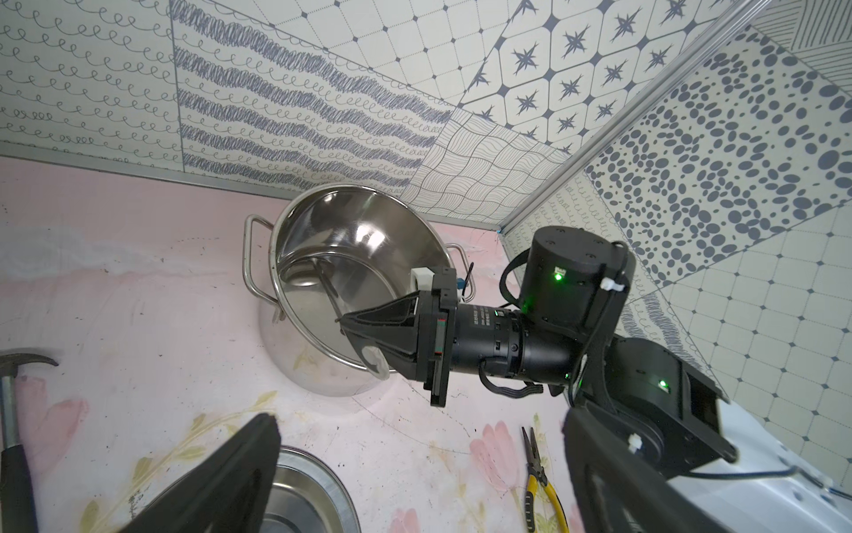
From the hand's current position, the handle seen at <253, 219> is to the left.
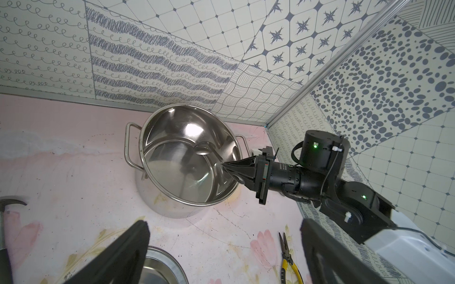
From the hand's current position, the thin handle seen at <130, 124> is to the left.
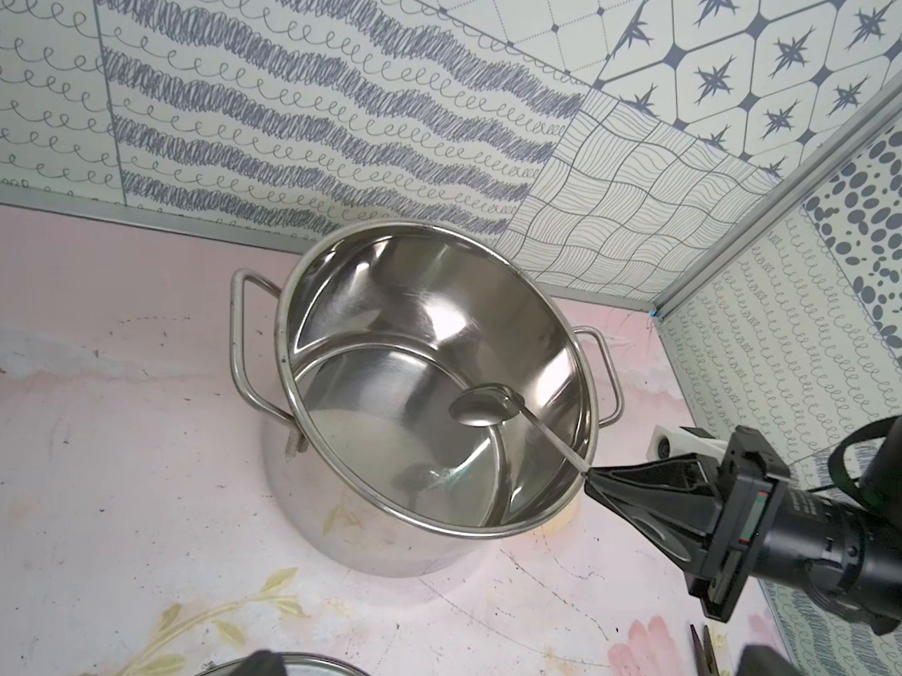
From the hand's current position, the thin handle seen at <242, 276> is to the left.
